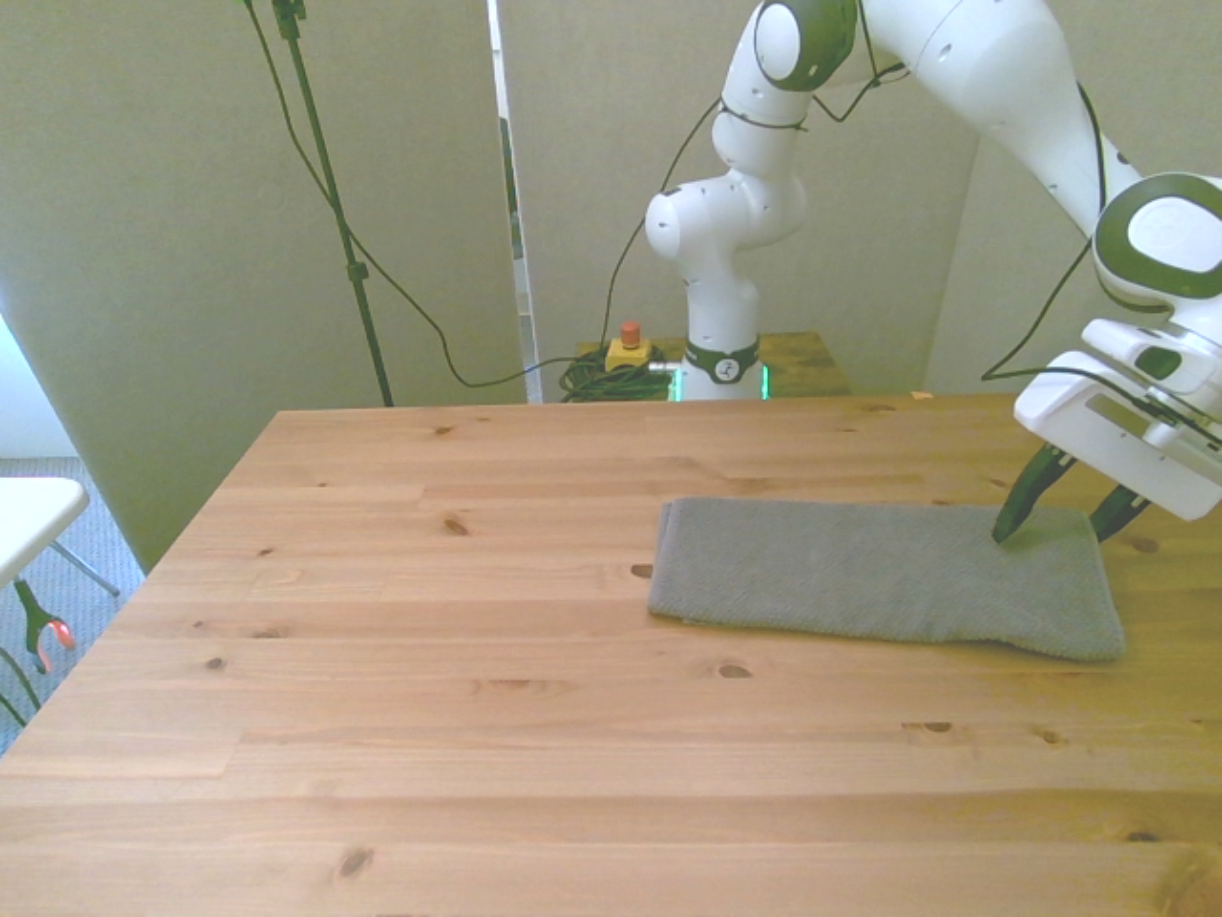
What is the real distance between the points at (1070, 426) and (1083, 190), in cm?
25.5
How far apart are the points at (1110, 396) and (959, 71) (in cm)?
31.2
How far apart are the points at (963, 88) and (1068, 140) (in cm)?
12.4
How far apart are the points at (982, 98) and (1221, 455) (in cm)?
36.7
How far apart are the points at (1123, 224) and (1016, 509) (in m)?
0.244
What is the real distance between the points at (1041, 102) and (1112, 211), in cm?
13.8
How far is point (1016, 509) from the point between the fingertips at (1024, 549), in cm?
5.6
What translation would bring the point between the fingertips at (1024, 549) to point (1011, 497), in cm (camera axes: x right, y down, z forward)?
-2.3, -4.9, -1.9
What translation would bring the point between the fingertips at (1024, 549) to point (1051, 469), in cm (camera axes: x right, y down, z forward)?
-0.5, -7.5, -5.0
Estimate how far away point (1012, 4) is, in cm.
62.8
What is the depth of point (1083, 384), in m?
0.592
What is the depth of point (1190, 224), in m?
0.564
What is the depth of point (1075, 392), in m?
0.595
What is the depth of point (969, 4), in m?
0.641
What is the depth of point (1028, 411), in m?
0.619
